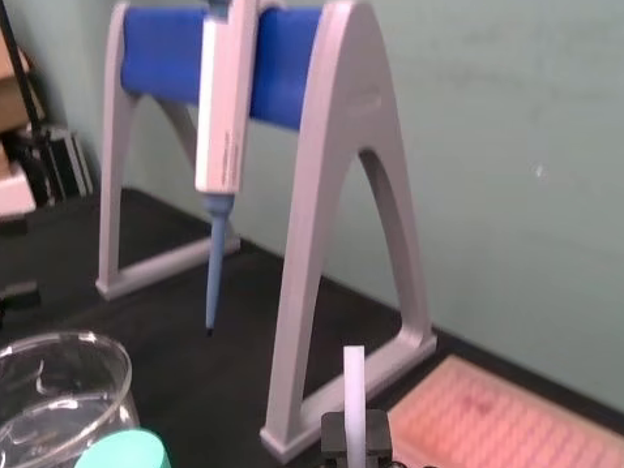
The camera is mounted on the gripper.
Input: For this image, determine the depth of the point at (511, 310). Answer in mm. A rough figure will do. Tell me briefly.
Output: Close to 719 mm.
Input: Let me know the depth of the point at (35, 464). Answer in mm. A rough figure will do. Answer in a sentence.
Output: The point at (35, 464) sits about 200 mm away.
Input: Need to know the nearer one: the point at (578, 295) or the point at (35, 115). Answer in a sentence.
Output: The point at (578, 295) is in front.
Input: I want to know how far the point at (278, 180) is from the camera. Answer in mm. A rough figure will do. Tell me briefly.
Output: Looks like 962 mm.
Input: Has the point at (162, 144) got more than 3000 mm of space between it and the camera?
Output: No
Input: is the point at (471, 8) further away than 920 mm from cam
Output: No
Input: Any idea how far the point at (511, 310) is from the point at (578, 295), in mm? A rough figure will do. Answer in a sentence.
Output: My estimate is 104 mm.
